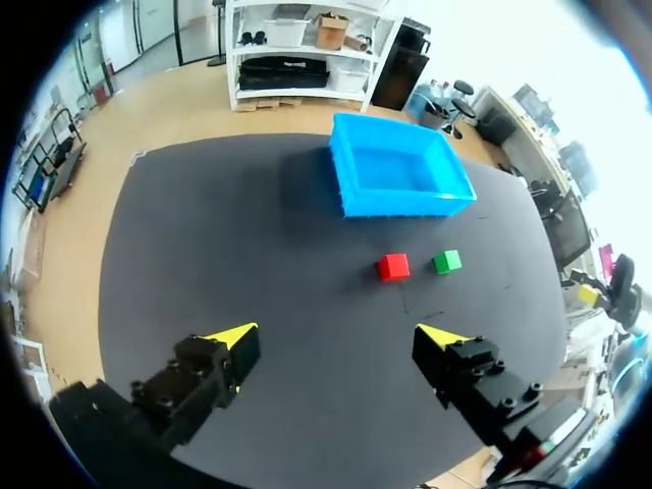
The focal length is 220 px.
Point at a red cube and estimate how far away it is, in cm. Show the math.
Location: (392, 267)
Endpoints: (391, 253), (395, 279)
Apparent span = √((395 − 391)² + (279 − 253)²) = 26 px
Physical span ≈ 3.3 cm
Distance from the camera = focal length × physical span / apparent span = 220 × 3.3 / 26 = 27.9 cm
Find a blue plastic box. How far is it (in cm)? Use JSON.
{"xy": [399, 168], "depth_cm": 37.3}
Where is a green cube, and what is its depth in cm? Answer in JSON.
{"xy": [446, 262], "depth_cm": 29.2}
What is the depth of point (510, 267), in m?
0.364
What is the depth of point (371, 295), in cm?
27.9
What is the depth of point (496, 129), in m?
1.770
